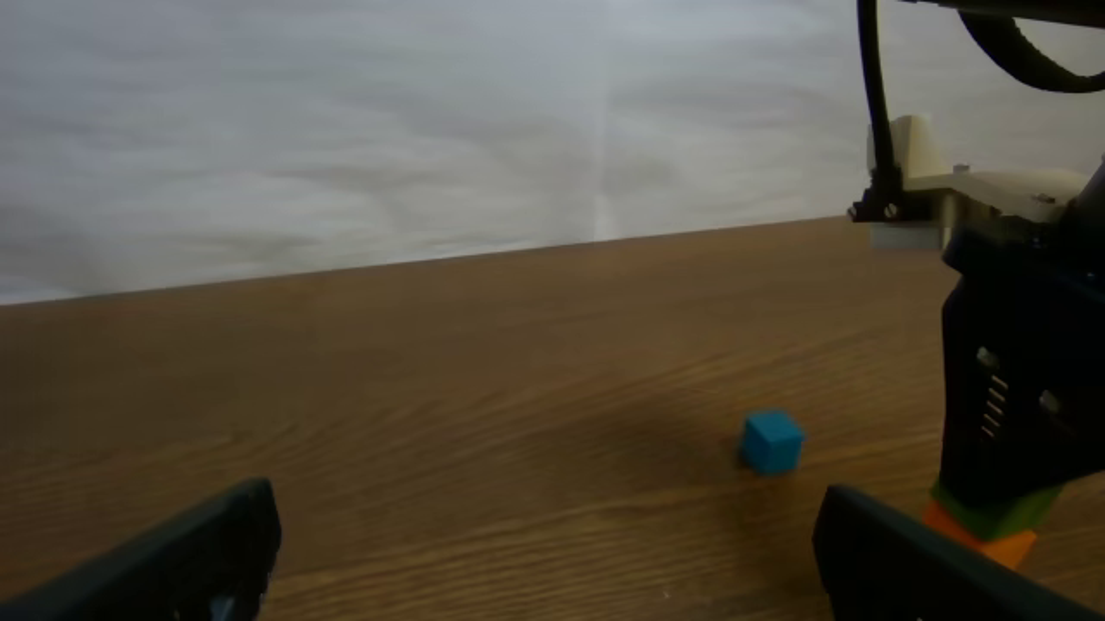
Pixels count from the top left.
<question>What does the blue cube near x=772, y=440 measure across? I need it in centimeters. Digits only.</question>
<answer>3.7</answer>
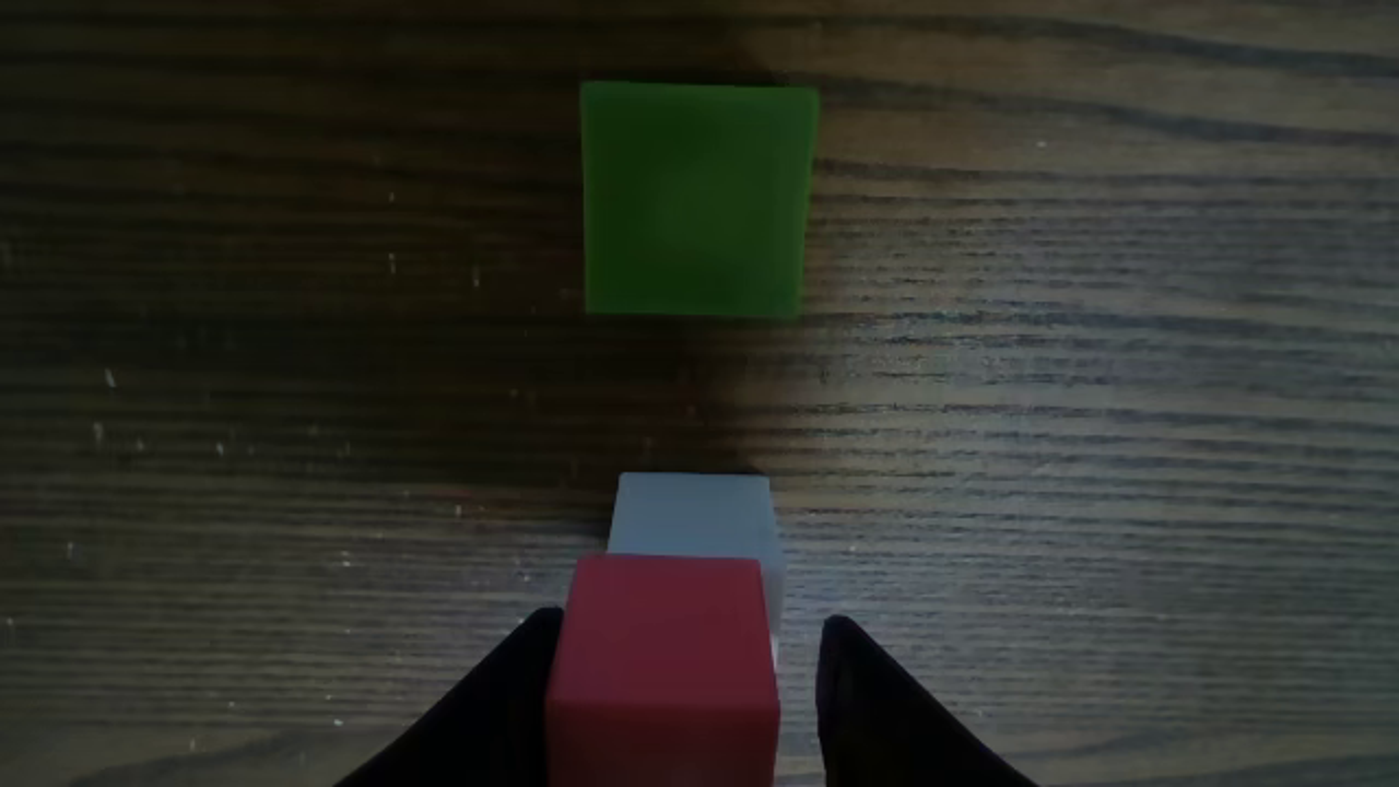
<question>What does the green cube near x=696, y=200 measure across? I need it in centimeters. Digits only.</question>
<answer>2.7</answer>
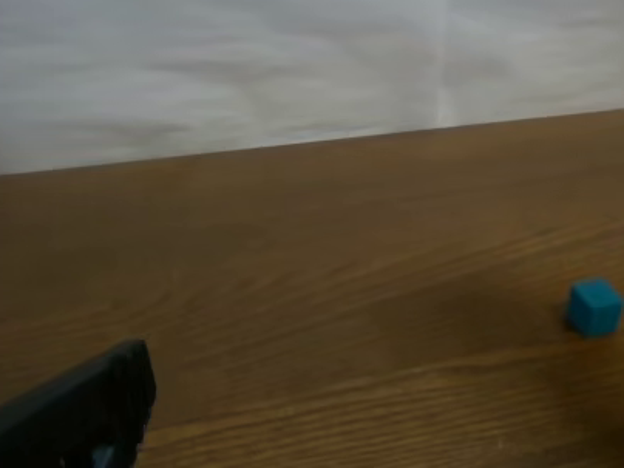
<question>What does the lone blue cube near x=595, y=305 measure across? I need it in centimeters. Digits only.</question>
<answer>3.8</answer>
